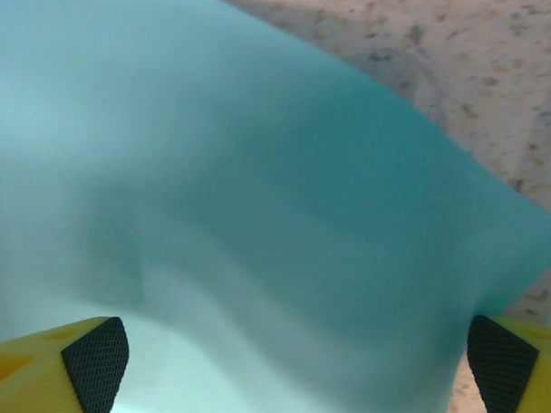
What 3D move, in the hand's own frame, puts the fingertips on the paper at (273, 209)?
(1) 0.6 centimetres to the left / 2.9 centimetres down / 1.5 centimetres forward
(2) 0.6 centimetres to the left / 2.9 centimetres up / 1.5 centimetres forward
2

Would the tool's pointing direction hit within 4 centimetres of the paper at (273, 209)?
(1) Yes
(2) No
1

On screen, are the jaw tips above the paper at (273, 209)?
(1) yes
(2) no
2

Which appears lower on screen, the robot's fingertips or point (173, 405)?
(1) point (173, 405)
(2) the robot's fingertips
1

